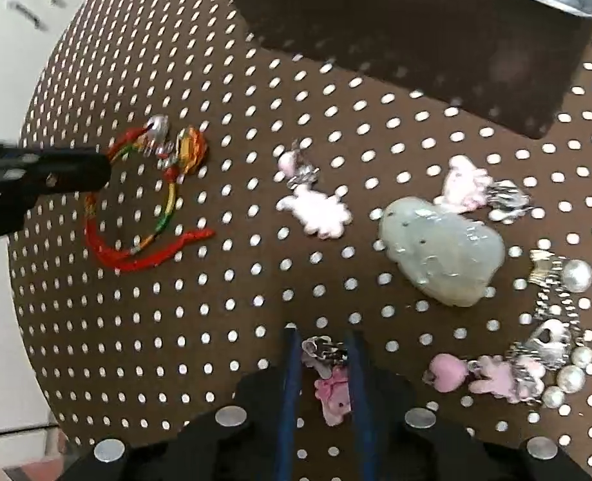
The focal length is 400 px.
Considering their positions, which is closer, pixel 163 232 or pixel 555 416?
pixel 555 416

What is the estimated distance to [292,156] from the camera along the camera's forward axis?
152mm

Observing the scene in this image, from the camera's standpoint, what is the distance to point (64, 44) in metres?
0.242

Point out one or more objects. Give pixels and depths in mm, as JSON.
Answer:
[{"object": "pale jade-like pendant", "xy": [442, 252], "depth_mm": 119}, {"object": "pearls", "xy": [574, 275], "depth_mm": 109}, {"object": "small pink charm", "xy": [333, 391], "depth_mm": 126}]

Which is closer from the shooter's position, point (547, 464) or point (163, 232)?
point (547, 464)

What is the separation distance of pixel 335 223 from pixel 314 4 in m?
0.080

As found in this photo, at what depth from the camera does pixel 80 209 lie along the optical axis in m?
0.187

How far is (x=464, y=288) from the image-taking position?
0.116 metres

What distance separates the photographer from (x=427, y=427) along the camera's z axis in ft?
0.228

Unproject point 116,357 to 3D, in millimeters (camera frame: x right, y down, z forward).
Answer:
(-80, 51, 158)

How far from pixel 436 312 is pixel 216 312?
80 millimetres

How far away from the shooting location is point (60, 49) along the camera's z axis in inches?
9.45

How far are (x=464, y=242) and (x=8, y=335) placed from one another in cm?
91.8

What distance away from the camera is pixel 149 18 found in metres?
0.210

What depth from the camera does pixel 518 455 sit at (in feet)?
0.191

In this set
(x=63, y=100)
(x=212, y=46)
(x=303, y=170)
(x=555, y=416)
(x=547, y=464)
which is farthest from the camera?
(x=63, y=100)

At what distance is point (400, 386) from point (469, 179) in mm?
78

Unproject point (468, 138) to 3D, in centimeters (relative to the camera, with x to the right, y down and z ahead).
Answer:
(6.3, -3.8, 13.3)
